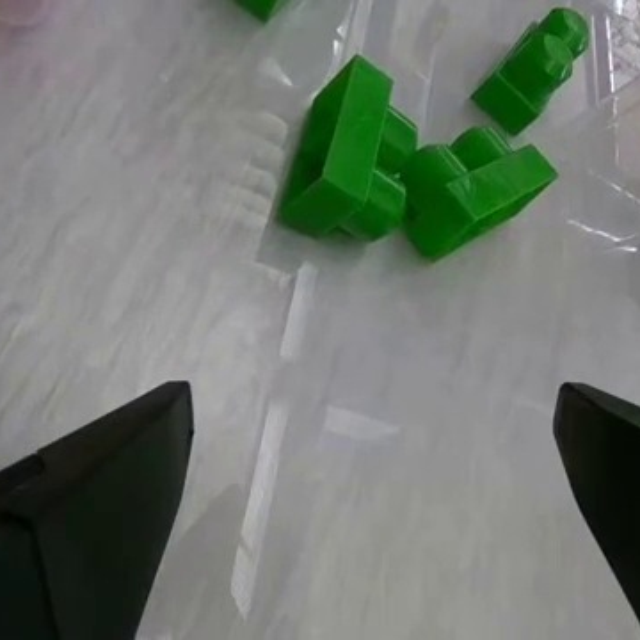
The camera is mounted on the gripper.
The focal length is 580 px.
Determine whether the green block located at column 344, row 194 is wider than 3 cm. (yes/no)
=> yes
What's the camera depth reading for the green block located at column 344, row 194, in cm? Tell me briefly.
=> The depth is 19.3 cm.
